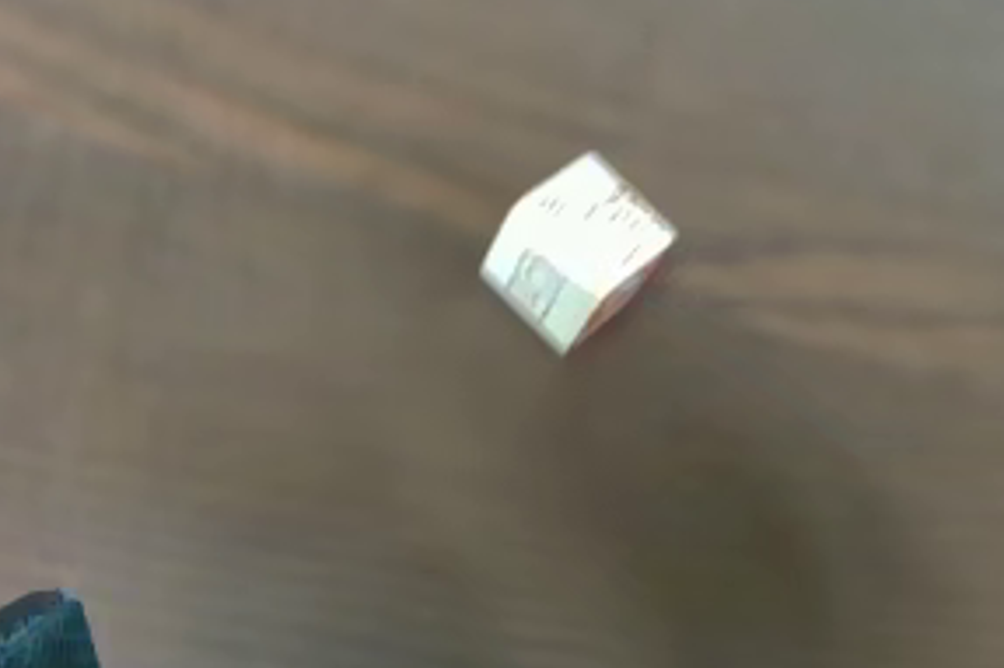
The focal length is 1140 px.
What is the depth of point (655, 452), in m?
0.28
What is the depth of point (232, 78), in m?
0.29
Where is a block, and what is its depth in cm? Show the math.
Location: (585, 236)
Endpoints: (515, 309), (634, 190)
Apparent size = √((634 - 515)² + (309 - 190)²) = 168 px
True size ≈ 4.1 cm
Depth = focal length × true size / apparent size = 1140 × 4.1 / 168 = 27.8 cm
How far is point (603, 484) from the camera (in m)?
0.27
